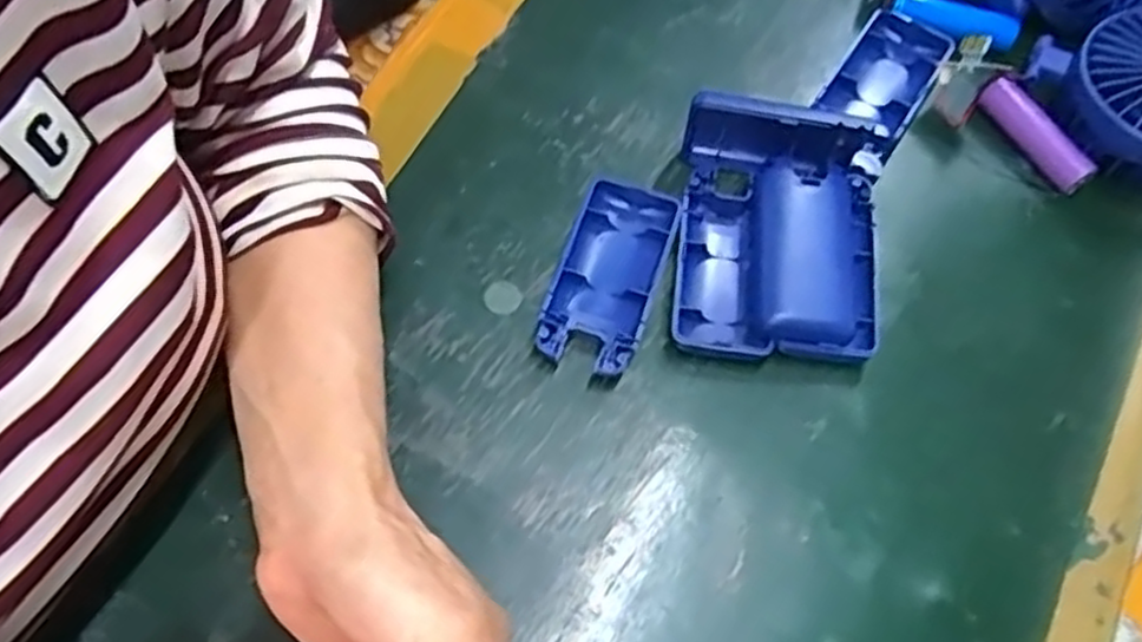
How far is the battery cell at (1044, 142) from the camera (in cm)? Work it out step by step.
Edges: (986, 85), (1083, 184)
True size: about 6.8 cm
Size in pixels = sqrt((1083 - 986)^2 + (184 - 85)^2) = 139 px
Focal length: about 850 px
Depth = focal length * true size / size in pixels = 850 * 6.8 / 139 = 41.6 cm
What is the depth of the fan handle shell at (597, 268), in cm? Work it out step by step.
Edges: (655, 192), (593, 377)
True size: about 8.8 cm
Size in pixels = sqrt((655 - 593)^2 + (377 - 192)^2) = 195 px
Depth = focal length * true size / size in pixels = 850 * 8.8 / 195 = 38.4 cm
